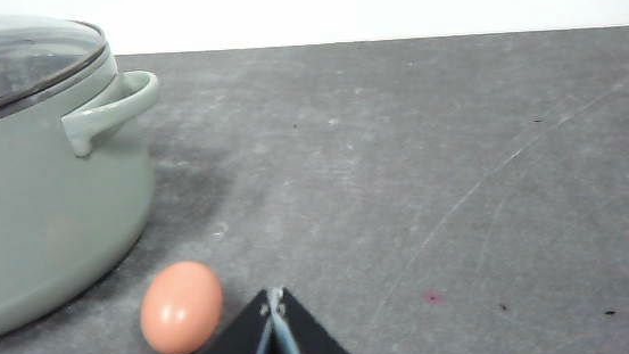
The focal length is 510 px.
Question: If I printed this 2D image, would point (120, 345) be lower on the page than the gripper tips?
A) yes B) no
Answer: A) yes

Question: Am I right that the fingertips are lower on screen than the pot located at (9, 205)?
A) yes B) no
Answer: A) yes

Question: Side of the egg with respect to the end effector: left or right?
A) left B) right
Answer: A) left

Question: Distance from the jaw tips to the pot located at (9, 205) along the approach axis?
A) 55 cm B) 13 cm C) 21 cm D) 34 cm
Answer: B) 13 cm

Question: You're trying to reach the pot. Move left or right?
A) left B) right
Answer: A) left

